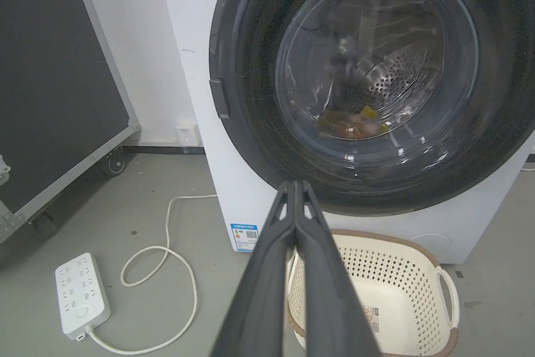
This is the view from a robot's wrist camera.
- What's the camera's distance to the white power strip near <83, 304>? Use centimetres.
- around 56.9 centimetres
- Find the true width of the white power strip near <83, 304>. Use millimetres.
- around 113 millimetres
